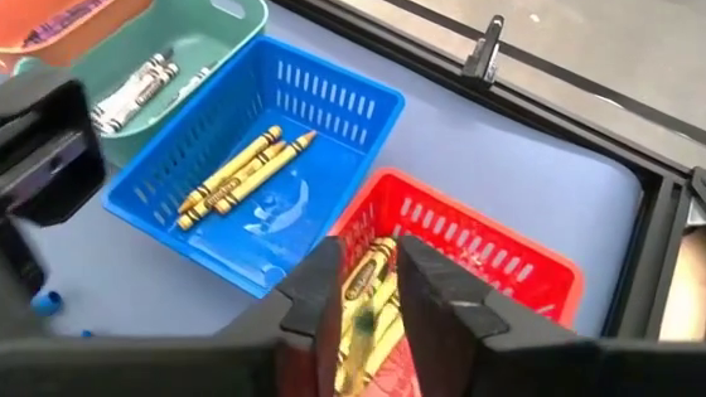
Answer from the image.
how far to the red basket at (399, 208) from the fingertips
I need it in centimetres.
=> About 12.9 centimetres.
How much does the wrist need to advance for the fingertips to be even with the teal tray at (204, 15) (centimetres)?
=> About 26.2 centimetres.
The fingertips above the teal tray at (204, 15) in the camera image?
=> No.
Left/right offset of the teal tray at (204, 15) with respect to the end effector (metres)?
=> Left: 0.113 metres.
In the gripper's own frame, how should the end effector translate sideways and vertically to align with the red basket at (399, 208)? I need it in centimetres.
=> Right: 2.8 centimetres and down: 3.8 centimetres.
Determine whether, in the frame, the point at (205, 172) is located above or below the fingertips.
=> Above.
